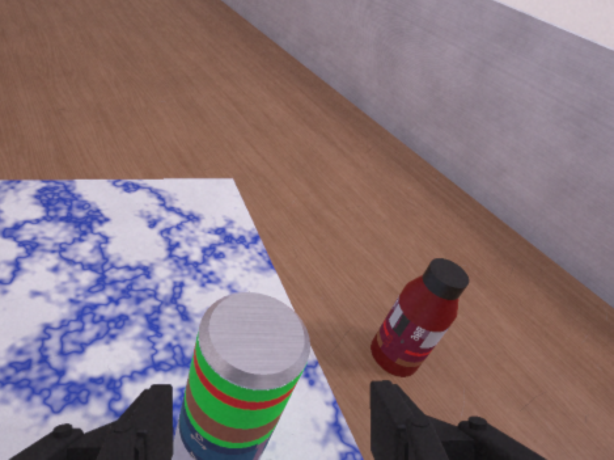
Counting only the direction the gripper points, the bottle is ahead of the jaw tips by 0.183m.
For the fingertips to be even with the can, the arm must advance 0.042m.
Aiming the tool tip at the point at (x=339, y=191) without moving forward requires 0.089m right and 0.080m up.
